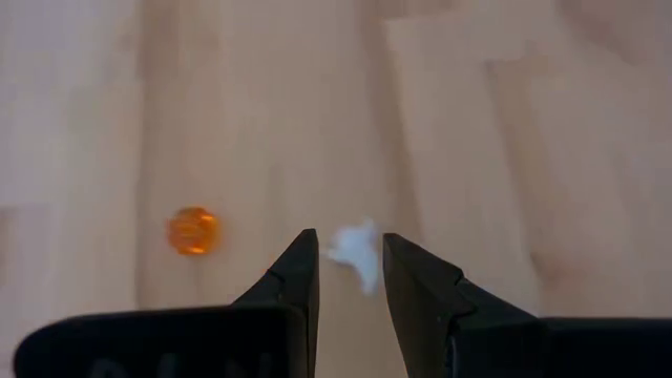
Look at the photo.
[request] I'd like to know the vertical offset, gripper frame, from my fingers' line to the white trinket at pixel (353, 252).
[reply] Estimate: 2.5 cm down.
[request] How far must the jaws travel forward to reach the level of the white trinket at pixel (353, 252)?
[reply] About 4.2 cm.
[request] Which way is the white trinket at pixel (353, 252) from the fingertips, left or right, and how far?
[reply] It comes to 0.3 cm to the left.
